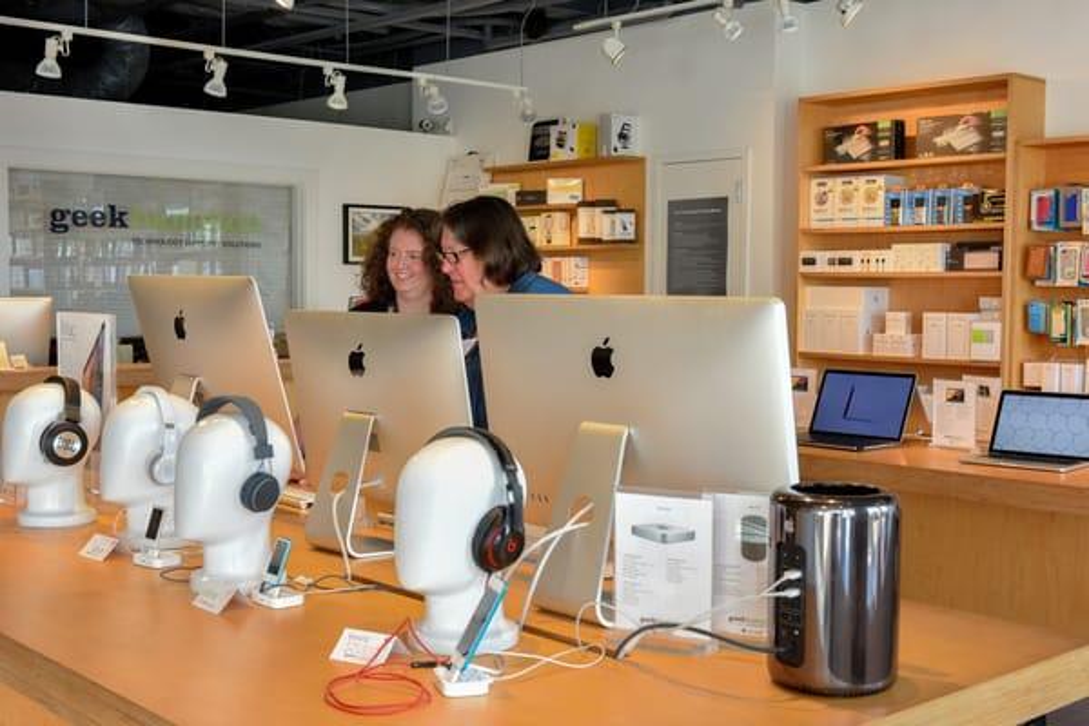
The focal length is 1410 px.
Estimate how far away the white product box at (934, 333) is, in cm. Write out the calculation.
Opposite edges: (935, 312), (933, 359)
Physical size ≈ 24.4 cm
Size in pixels = √((935 - 933)² + (359 - 312)²) = 47 px
Depth = focal length · physical size / size in pixels = 1410 · 24.4 / 47 = 732.0 cm
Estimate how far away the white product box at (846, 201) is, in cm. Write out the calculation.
Opposite edges: (846, 177), (845, 226)
Physical size ≈ 26.5 cm
Size in pixels = √((846 - 845)² + (226 - 177)²) = 49 px
Depth = focal length · physical size / size in pixels = 1410 · 26.5 / 49 = 762.6 cm
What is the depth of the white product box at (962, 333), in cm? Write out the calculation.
Opposite edges: (964, 313), (960, 360)
Physical size ≈ 24.2 cm
Size in pixels = √((964 - 960)² + (360 - 313)²) = 47 px
Depth = focal length · physical size / size in pixels = 1410 · 24.2 / 47 = 726.0 cm
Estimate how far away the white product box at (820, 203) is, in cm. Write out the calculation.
Opposite edges: (822, 177), (821, 227)
Physical size ≈ 27.1 cm
Size in pixels = √((822 - 821)² + (227 - 177)²) = 50 px
Depth = focal length · physical size / size in pixels = 1410 · 27.1 / 50 = 764.2 cm
